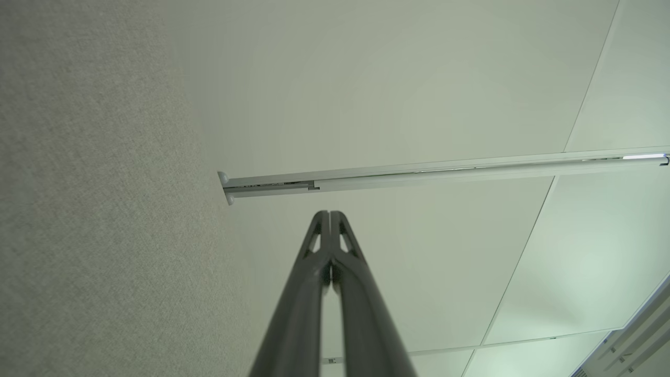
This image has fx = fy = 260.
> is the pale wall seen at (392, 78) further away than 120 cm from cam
nope
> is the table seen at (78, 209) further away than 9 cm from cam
yep
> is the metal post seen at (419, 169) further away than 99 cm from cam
nope
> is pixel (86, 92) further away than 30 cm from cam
nope
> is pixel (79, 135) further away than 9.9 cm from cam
yep
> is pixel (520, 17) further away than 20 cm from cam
yep
